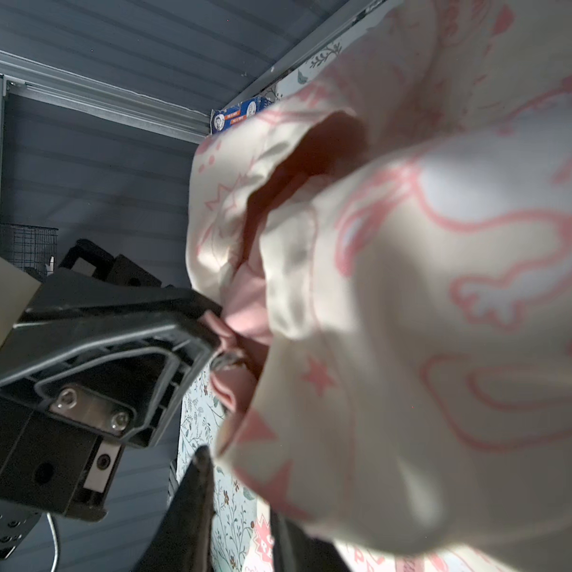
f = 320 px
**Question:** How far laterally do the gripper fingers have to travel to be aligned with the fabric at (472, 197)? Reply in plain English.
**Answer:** The horizontal offset in the image from the tool tip to the fabric at (472, 197) is 3.0 cm to the right.

